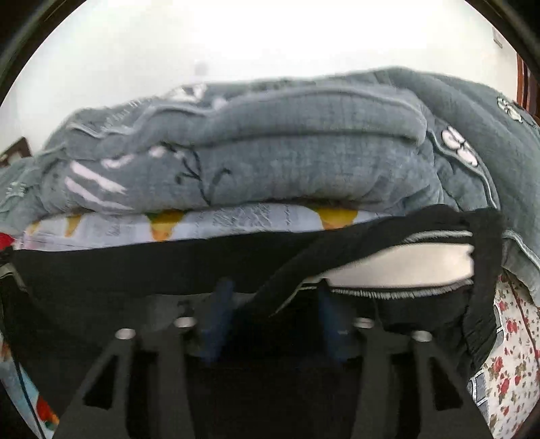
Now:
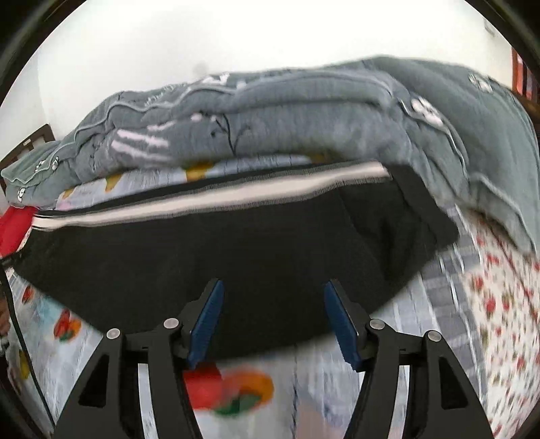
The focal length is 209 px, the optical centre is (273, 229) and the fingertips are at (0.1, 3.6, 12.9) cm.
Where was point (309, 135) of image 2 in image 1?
[316, 183]
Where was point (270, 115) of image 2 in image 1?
[260, 152]
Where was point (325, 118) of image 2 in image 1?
[340, 159]
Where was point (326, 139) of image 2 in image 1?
[340, 189]
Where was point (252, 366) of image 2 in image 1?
out of view
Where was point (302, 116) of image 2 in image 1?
[308, 154]
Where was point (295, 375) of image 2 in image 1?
out of view
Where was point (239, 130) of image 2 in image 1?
[214, 173]
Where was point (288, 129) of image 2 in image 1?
[286, 174]
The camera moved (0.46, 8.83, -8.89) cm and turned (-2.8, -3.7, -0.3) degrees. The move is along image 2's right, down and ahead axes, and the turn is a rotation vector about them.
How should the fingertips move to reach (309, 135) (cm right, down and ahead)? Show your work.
Match in image 1: (316, 183)
Lens distortion: too large to triangulate
Depth by eye ≈ 30.4 cm
Right of the camera ≈ 5.7 cm
Down from the camera ≈ -14.9 cm
Offset = (right, down, depth) − fingertips = (5.7, -14.9, 30.4) − (0.1, 3.6, 12.9) = (5.6, -18.5, 17.5) cm
Between the fingers? no
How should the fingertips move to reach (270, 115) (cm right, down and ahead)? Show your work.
Match in image 1: (260, 152)
Lens distortion: too large to triangulate
Depth by eye ≈ 29.3 cm
Right of the camera ≈ -0.5 cm
Down from the camera ≈ -17.8 cm
Offset = (right, down, depth) − fingertips = (-0.5, -17.8, 29.3) − (0.1, 3.6, 12.9) = (-0.6, -21.4, 16.4) cm
Between the fingers? no
